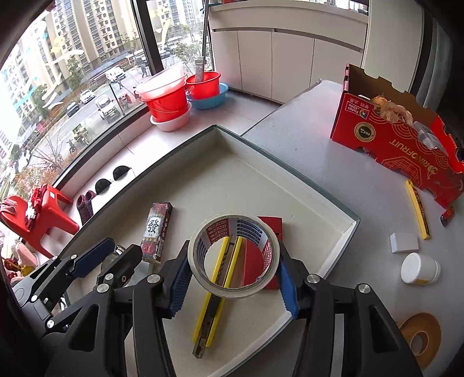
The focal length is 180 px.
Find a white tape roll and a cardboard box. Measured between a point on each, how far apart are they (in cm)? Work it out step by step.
White tape roll: pixel (245, 225), depth ≈ 11.4 cm
Cardboard box: pixel (353, 117), depth ≈ 18.9 cm
Gap across the image ≈ 20.6 cm
Depth gap = 18.9 - 11.4 = 7.5 cm
Straight-line distance = √(gap across the image² + depth gap²) = √(20.6² + 7.5²) = 21.9 cm
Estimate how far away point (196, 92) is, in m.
1.17
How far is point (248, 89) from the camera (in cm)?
126.2
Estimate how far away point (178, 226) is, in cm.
18.3
